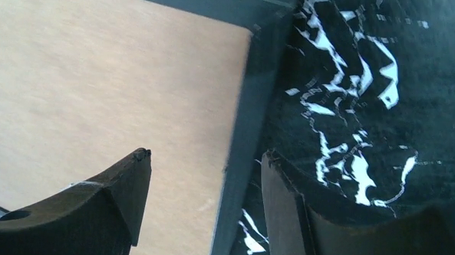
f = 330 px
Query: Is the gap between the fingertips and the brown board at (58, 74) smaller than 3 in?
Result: No
